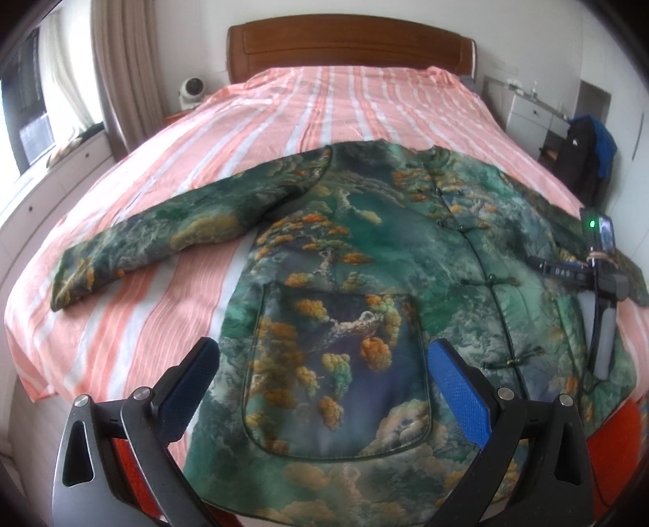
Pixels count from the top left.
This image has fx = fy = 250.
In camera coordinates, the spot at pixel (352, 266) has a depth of 0.26 m.
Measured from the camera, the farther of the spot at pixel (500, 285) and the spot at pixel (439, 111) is the spot at pixel (439, 111).
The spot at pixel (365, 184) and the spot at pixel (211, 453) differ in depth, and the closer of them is the spot at pixel (211, 453).
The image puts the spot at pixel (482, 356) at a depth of 0.19 m.
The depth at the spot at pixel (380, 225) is 0.31 m.
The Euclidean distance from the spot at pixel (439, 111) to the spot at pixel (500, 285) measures 1.21 m.
